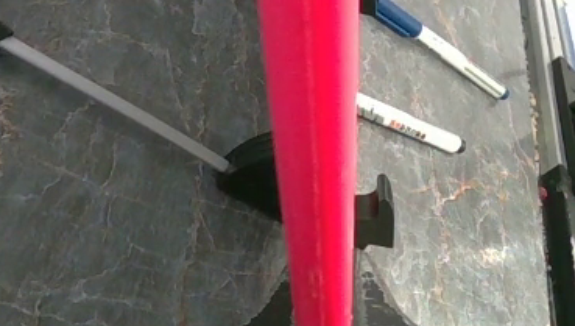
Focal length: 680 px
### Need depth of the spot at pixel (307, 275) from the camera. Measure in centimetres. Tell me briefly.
Estimated at 7.3 centimeters.

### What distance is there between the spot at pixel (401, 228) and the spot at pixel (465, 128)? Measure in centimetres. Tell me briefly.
roughly 13.2 centimeters

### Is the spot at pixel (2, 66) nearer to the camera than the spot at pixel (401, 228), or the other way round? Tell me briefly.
It's the spot at pixel (2, 66).

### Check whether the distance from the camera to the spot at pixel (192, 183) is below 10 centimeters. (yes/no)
no

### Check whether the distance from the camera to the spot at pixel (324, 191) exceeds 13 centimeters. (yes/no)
no

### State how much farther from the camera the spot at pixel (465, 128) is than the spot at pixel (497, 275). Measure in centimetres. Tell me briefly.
6.5 centimeters farther.

